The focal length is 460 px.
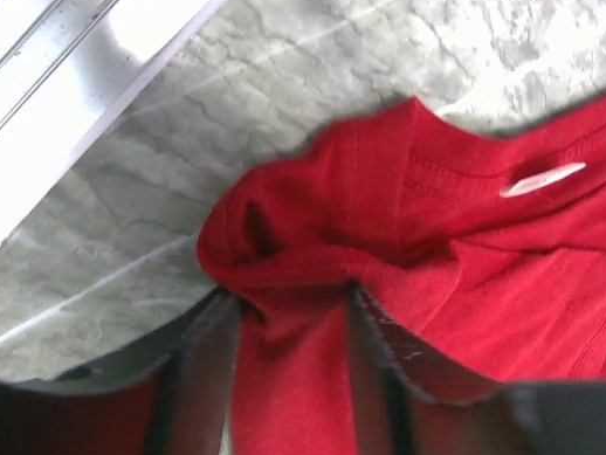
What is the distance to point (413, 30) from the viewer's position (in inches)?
5.74

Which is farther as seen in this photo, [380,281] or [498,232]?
[498,232]

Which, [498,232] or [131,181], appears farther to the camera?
[498,232]

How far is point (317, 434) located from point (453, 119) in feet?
0.46

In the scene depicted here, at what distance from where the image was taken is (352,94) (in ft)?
0.48

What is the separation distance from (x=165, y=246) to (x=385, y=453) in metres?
0.10

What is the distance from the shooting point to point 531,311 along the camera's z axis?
22.2 cm

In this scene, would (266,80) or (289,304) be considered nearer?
(266,80)

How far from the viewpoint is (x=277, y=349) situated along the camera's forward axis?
6.56 inches

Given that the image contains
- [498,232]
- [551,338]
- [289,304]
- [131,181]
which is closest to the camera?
[131,181]

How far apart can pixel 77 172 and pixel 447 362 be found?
0.341ft

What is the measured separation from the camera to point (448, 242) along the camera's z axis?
0.18 meters

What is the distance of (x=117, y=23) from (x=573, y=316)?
0.825 ft

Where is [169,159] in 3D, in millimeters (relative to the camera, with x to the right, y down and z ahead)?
(-38, -19, 132)

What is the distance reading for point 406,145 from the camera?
0.496 feet

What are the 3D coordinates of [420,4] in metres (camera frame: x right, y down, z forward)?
(0.037, -0.070, 0.143)

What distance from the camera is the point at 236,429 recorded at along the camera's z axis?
0.18m

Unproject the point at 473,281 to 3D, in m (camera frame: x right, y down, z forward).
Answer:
(0.072, 0.023, 0.192)

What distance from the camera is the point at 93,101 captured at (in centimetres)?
11.8

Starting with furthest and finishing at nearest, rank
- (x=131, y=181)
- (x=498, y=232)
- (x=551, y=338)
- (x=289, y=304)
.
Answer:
(x=551, y=338), (x=498, y=232), (x=289, y=304), (x=131, y=181)

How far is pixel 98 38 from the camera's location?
0.11 m

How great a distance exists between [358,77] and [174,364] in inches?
4.10

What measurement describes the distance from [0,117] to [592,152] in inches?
8.41
